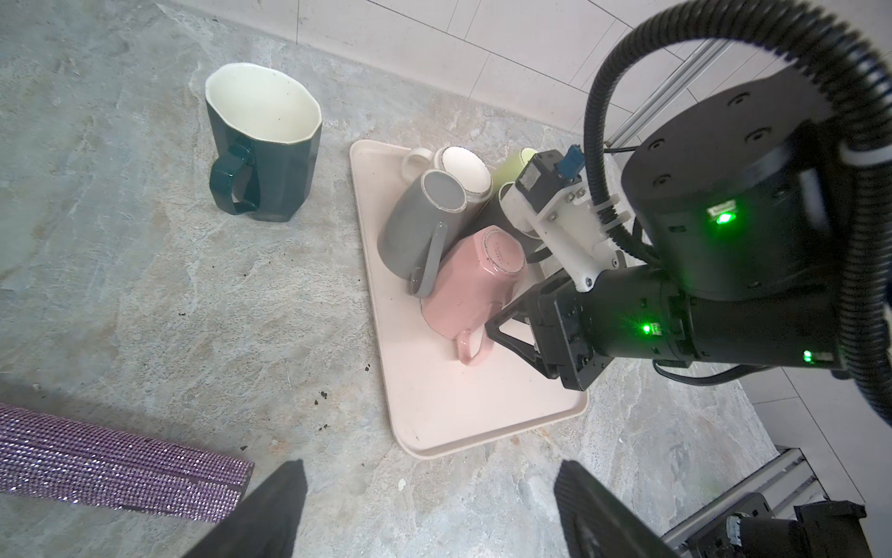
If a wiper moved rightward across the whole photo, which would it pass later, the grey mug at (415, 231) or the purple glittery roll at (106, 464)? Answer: The grey mug
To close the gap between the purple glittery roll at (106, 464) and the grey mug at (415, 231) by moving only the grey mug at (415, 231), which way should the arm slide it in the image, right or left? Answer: Left
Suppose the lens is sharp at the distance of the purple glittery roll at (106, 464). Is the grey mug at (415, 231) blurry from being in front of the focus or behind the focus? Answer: Behind the focus
